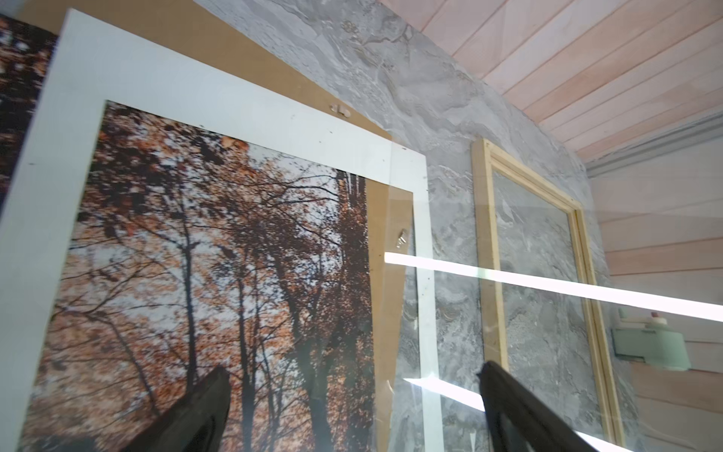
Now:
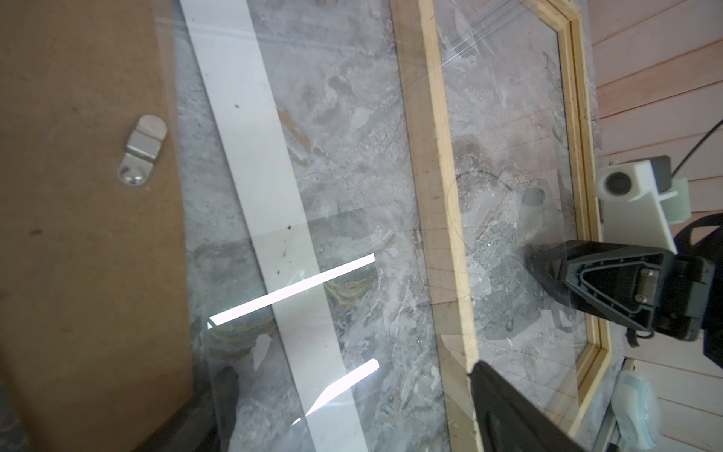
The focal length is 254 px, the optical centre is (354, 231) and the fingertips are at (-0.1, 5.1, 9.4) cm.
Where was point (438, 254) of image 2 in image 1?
[489, 314]
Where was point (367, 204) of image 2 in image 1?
[457, 279]
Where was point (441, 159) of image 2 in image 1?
[494, 268]
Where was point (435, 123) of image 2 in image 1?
[492, 251]
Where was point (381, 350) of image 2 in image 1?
[457, 355]
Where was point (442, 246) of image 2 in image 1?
[492, 310]
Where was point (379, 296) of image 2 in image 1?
[458, 325]
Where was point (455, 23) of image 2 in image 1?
[502, 205]
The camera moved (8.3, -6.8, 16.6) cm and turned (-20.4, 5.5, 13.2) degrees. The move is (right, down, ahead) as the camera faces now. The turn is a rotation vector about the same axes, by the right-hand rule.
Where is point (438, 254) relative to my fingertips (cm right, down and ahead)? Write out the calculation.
Match in image 1: (489, 314)
Lens distortion: small, but non-square pixels can throw off triangulation
Depth ~ 15.5 cm
Right of the camera = (x - centre x) * depth / focal length = (438 - 354) * 15.5 / 254 = 5.1 cm
Down from the camera = (y - centre y) * depth / focal length = (254 - 231) * 15.5 / 254 = 1.4 cm
From the fingertips = (right, down, depth) - fingertips = (5.1, 1.4, 15.5) - (-0.1, 5.1, 9.4) = (5.2, -3.7, 6.1) cm
If I closed now, would that point be between the fingertips? no
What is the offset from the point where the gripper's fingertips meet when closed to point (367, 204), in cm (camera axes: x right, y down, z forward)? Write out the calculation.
Match in image 1: (457, 279)
Lens distortion: small
Corrected for the turn = (457, 279) rotated by (20.4, -5.5, -13.2) degrees = (428, 167)
Parallax in x = 428 - 367 = 61 px
Pixels from centre = 428 - 354 = 74 px
Depth = (focal length * move right - pixels from centre * move ahead) / parallax = (254 * 8.3 - 74 * 16.6) / 61 = (2108.2 - 1228.4) / 61 = 879.8 / 61 = 14.4 cm
Right of the camera = (x - centre x) * depth / focal length = (367 - 354) * 14.4 / 254 = 0.7 cm
Down from the camera = (y - centre y) * depth / focal length = (204 - 231) * 14.4 / 254 = -1.5 cm
From the fingertips = (right, down, depth) - fingertips = (0.7, -1.5, 14.4) - (-0.1, 5.1, 9.4) = (0.8, -6.6, 5.0) cm
If I closed now, would that point be between the fingertips? no
